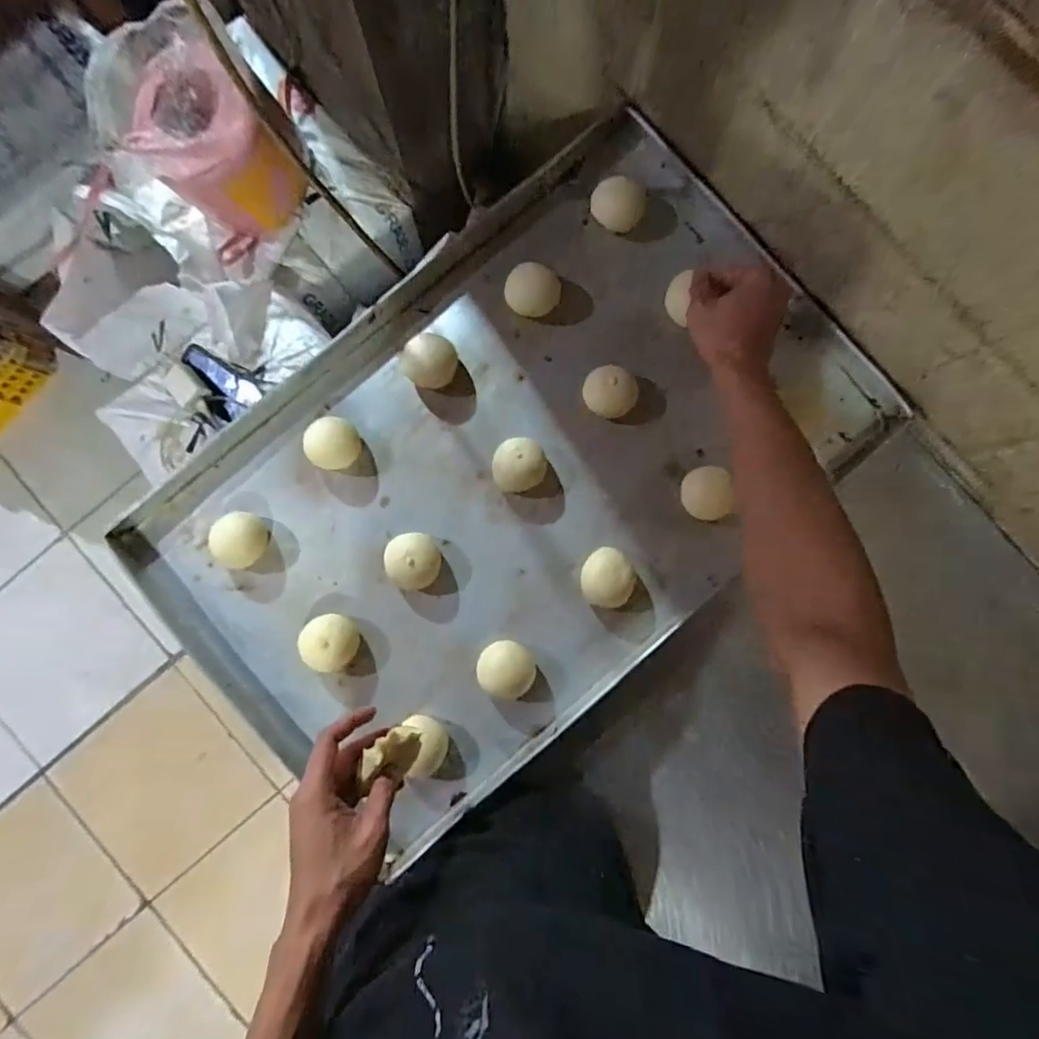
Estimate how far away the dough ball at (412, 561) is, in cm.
56.6
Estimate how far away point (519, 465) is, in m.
0.554
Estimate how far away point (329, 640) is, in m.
0.542
